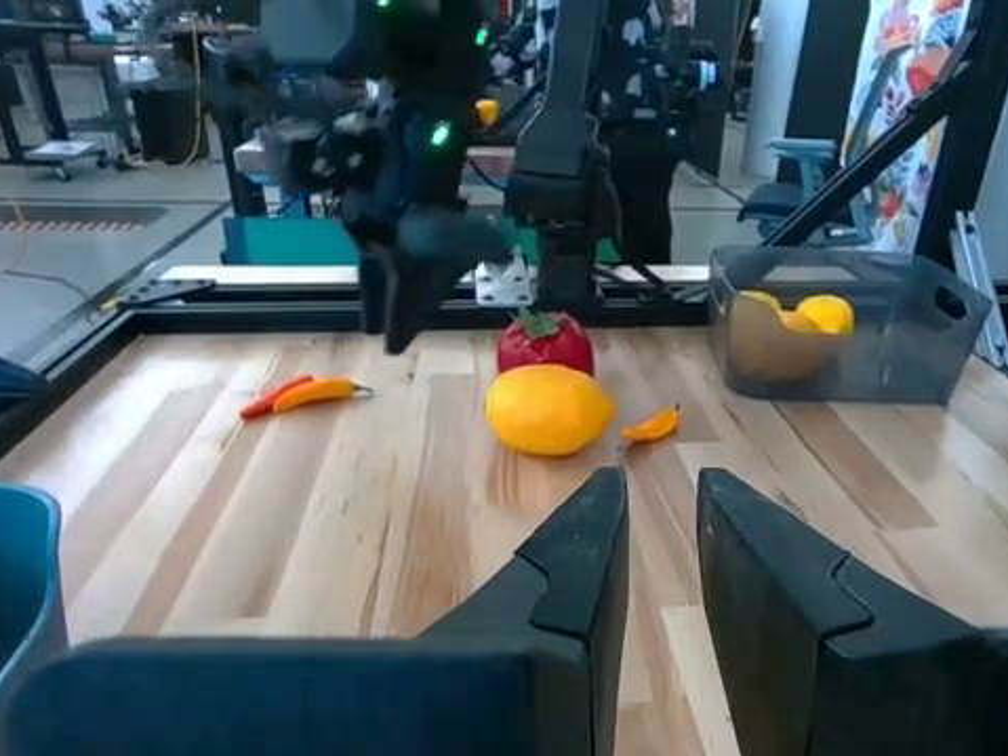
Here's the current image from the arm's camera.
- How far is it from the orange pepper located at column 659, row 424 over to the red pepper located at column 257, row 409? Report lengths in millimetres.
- roughly 273 millimetres
